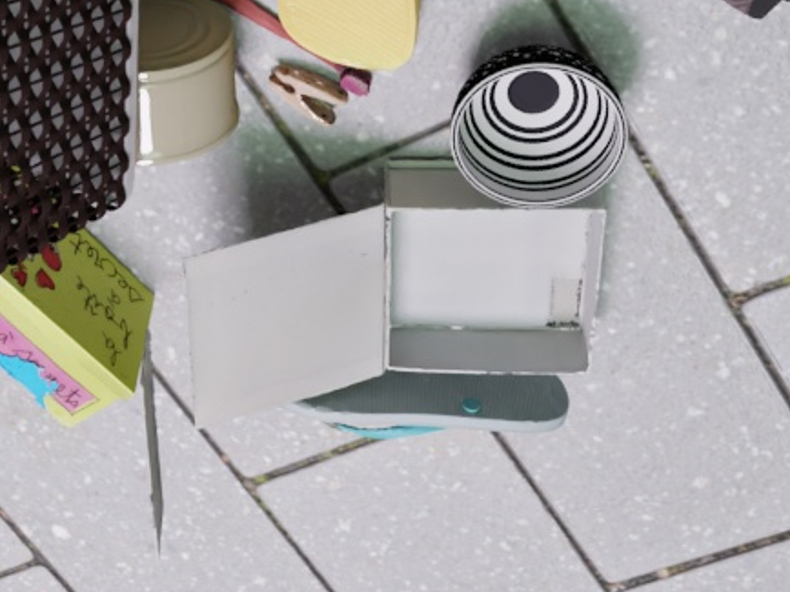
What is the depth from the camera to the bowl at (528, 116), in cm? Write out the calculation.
Opposite edges: (450, 125), (627, 125)
True size across the view ≈ 12.5 cm
Size in the image = 627 − 450 = 177 px
Focal length ≈ 1670 px
Depth = focal length × true size / size in the image = 1670 × 12.5 / 177 = 117.9 cm
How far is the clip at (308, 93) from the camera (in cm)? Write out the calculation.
Opposite edges: (273, 68), (339, 107)
True size across the view ≈ 5.6 cm
Size in the image = √((339 − 273)² + (107 − 68)²) = 77 px
Depth = focal length × true size / size in the image = 1670 × 5.6 / 77 = 121.5 cm
